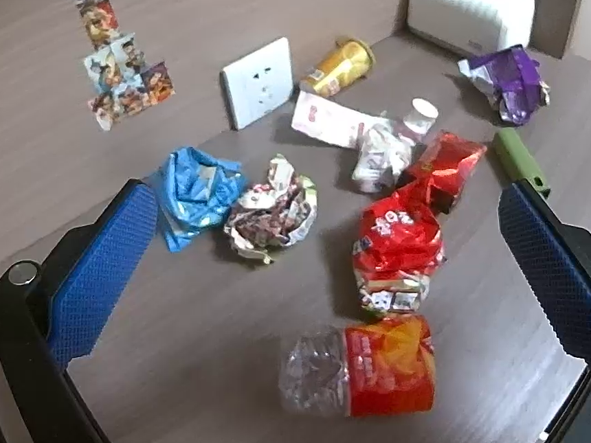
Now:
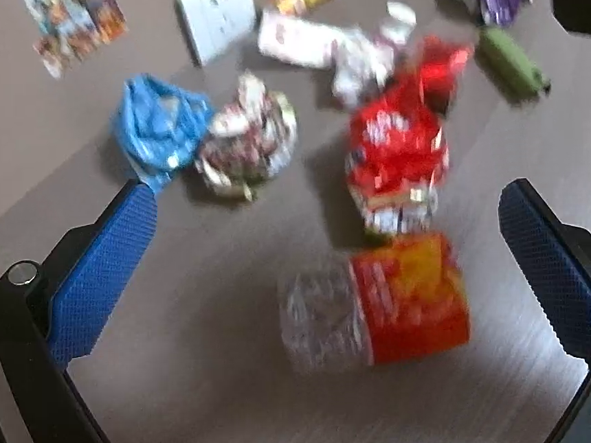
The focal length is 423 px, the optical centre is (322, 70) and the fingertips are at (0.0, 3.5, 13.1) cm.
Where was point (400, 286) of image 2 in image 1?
[381, 358]
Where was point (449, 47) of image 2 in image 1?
[463, 146]
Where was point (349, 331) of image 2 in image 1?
[334, 387]
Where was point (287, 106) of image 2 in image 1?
[311, 188]
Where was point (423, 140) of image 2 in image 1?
[423, 237]
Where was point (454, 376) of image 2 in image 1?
[413, 436]
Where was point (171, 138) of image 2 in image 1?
[206, 203]
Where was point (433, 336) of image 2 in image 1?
[402, 401]
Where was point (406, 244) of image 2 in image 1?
[394, 323]
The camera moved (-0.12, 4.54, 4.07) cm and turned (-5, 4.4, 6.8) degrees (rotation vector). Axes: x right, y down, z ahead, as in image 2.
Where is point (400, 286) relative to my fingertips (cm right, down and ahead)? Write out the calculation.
Same point in image 1: (381, 358)
Lens distortion: too large to triangulate
Estimated depth ≈ 20.0 cm
Right of the camera ≈ 4.1 cm
Down from the camera ≈ 11.4 cm
From the fingertips = (right, down, depth) − fingertips = (4.1, 11.4, 20.0) − (0.0, 3.5, 13.1) = (4.1, 7.9, 6.9) cm
Is that point where the fingertips would close? no
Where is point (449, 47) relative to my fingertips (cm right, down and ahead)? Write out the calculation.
Same point in image 1: (463, 146)
Lens distortion: too large to triangulate
Estimated depth ≈ 36.2 cm
Right of the camera ≈ 11.3 cm
Down from the camera ≈ -2.0 cm
From the fingertips = (right, down, depth) − fingertips = (11.3, -2.0, 36.2) − (0.0, 3.5, 13.1) = (11.3, -5.5, 23.1) cm
Is that point where the fingertips would close? no
